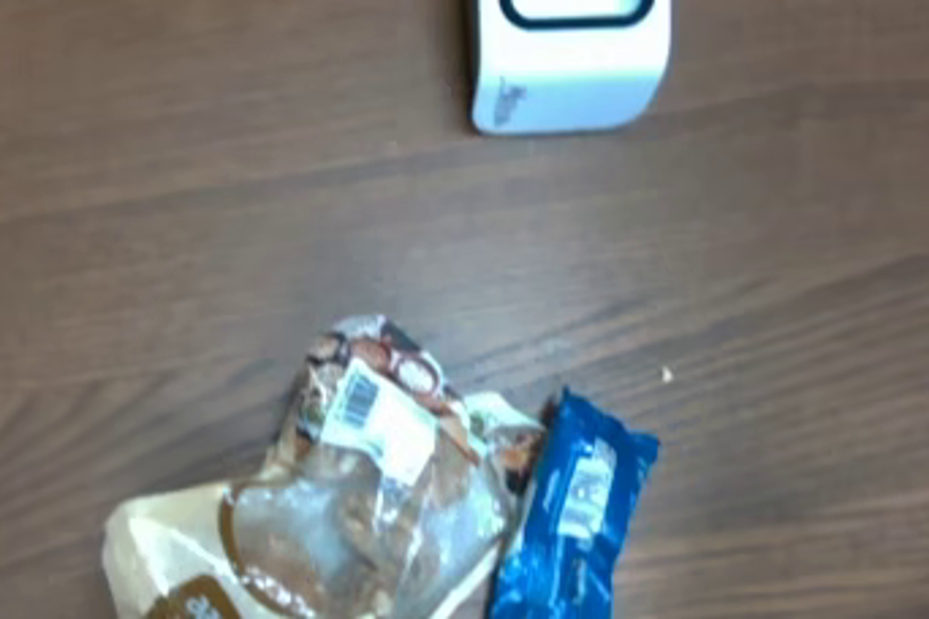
Is the breadth of the white label at pixel (381, 424) smaller than 0.6 inches? Yes or no? No
Need depth of the white label at pixel (381, 424) from the camera. Reply in plain English. The white label at pixel (381, 424) sits about 15.4 inches away.
wondering how long the white label at pixel (381, 424) is
Reply in plain English. 1.9 inches or so.
